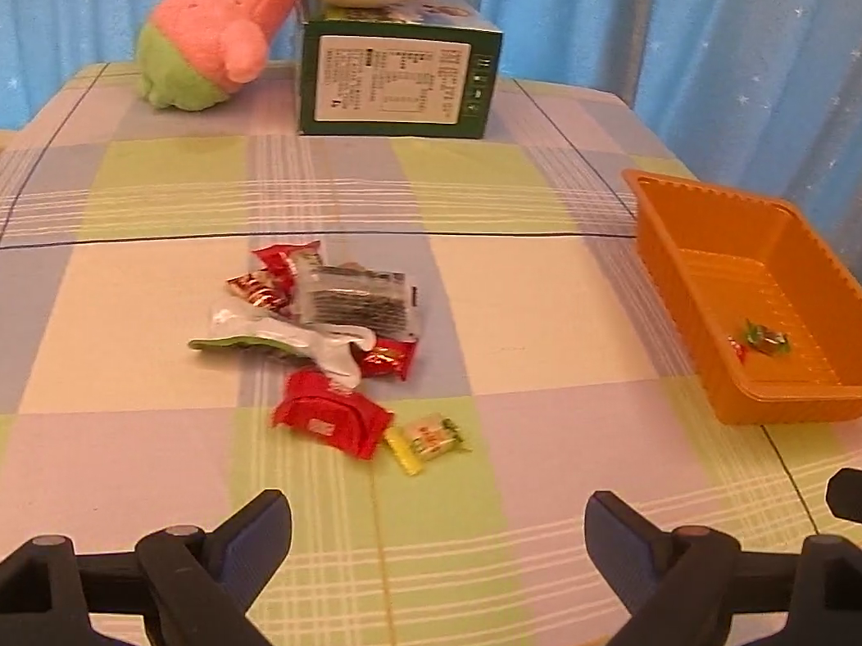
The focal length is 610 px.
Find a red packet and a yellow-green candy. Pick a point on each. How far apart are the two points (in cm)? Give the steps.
Red packet: at (329, 413), depth ~ 34.0 cm
Yellow-green candy: at (426, 444), depth ~ 35.1 cm
Offset in the image plane ~ 5.7 cm
Depth offset = 35.1 - 34.0 = 1.1 cm
Straight-line distance = sqrt(offset in the image plane**2 + depth offset**2) = sqrt(5.7**2 + 1.1**2) = 5.8 cm
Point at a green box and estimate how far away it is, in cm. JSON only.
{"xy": [399, 81], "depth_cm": 58.8}
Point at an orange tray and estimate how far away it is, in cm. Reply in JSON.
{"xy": [817, 398], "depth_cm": 35.3}
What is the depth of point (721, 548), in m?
0.091
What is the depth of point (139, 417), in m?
0.339
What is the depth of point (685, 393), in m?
0.432
